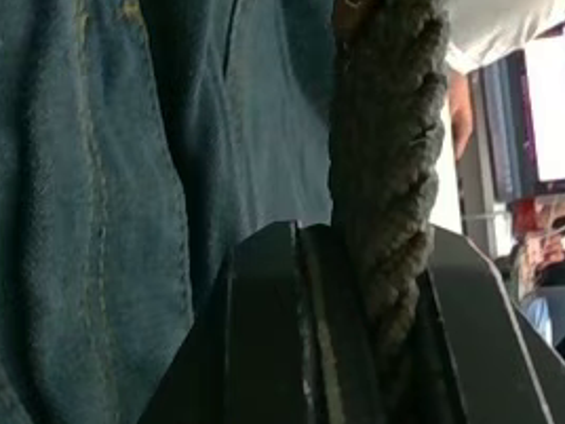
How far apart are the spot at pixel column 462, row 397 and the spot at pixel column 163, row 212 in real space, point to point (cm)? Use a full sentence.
The Euclidean distance from the spot at pixel column 462, row 397 to the spot at pixel column 163, row 212 measures 17.0 centimetres.
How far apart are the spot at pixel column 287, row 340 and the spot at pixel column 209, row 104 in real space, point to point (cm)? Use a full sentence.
The Euclidean distance from the spot at pixel column 287, row 340 to the spot at pixel column 209, row 104 measures 19.1 centimetres.
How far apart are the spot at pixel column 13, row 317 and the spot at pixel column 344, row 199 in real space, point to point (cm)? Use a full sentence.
The Euclidean distance from the spot at pixel column 13, row 317 to the spot at pixel column 344, row 199 measures 10.4 centimetres.
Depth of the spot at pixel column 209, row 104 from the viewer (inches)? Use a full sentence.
In this image, the depth of the spot at pixel column 209, row 104 is roughly 9.8 inches.
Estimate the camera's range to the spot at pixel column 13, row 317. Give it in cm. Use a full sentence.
Measured from the camera, the spot at pixel column 13, row 317 is 16.0 centimetres away.
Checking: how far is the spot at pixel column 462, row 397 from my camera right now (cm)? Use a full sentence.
In camera coordinates, the spot at pixel column 462, row 397 has a depth of 6.0 centimetres.
